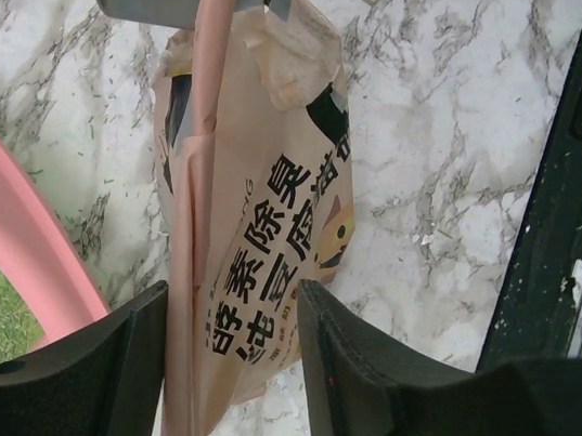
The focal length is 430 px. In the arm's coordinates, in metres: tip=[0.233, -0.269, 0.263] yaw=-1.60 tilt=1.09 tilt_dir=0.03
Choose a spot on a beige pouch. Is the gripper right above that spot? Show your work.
Beige pouch: pixel (276, 196)
Spot straight below the gripper: (252, 299)
Error right in the picture: about 0.013 m
Error up in the picture: about 0.050 m
Picture right, in the arm's axes = (cos(yaw), sin(yaw)) = (cos(-1.60), sin(-1.60)) = (-0.029, -1.000)
Picture up, in the arm's axes = (-sin(yaw), cos(yaw)) = (1.000, -0.029)
Move = error right * picture right + error up * picture up = 0.013 * (-0.029, -1.000) + 0.050 * (1.000, -0.029) = (0.050, -0.014) m
New position = tip + move = (0.233, -0.269) + (0.050, -0.014) = (0.283, -0.283) m
Length of the move = sqrt(0.050^2 + (-0.014)^2) = 0.052 m
Lined up (within 0.02 m)? 0.052 >= 0.02, so no
